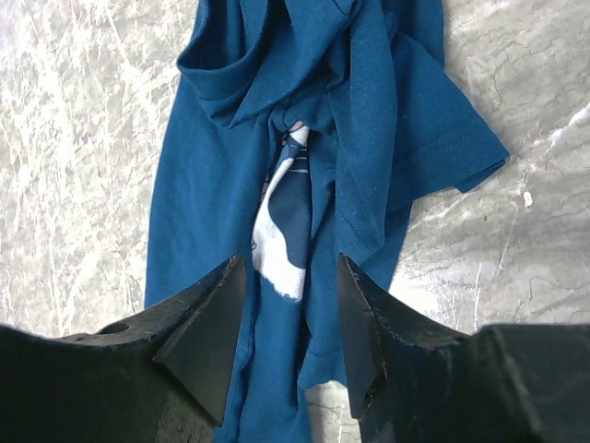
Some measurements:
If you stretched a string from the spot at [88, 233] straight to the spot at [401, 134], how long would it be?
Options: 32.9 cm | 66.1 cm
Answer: 32.9 cm
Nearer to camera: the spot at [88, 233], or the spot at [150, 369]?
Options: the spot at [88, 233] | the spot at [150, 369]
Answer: the spot at [150, 369]
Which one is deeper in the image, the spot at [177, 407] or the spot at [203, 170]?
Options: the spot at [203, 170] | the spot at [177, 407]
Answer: the spot at [203, 170]
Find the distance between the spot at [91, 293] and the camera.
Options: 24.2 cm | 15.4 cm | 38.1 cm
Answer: 38.1 cm
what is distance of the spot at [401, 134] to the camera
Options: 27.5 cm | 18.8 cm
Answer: 18.8 cm
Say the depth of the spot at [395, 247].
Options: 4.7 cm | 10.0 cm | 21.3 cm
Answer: 21.3 cm
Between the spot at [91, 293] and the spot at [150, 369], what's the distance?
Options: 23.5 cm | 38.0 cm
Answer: 38.0 cm
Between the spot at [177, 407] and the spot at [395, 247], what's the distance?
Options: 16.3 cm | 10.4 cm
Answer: 16.3 cm
